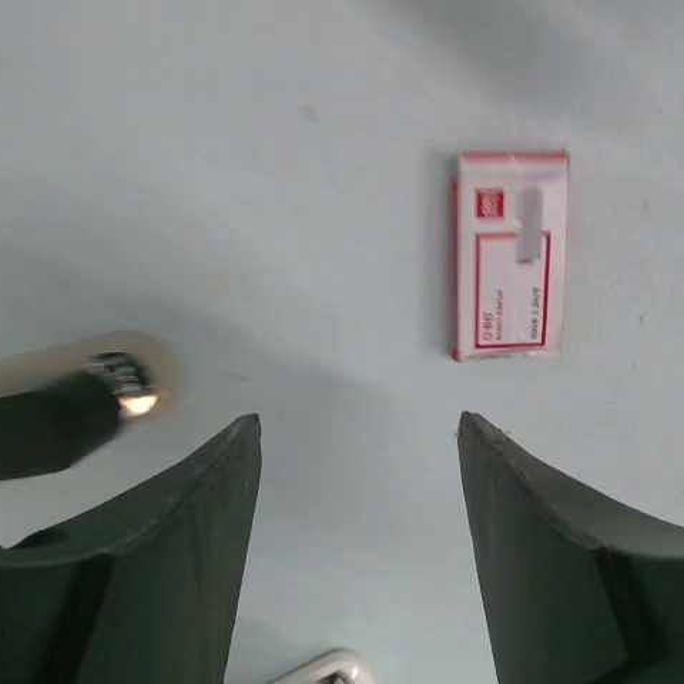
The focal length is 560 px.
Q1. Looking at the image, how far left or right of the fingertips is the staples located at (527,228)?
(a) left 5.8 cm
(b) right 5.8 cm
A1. (b) right 5.8 cm

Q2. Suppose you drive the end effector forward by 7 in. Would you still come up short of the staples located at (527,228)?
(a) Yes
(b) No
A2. (b) No

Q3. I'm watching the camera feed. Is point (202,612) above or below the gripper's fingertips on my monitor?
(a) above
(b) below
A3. (b) below

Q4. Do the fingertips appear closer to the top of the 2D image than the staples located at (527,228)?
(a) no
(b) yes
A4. (a) no

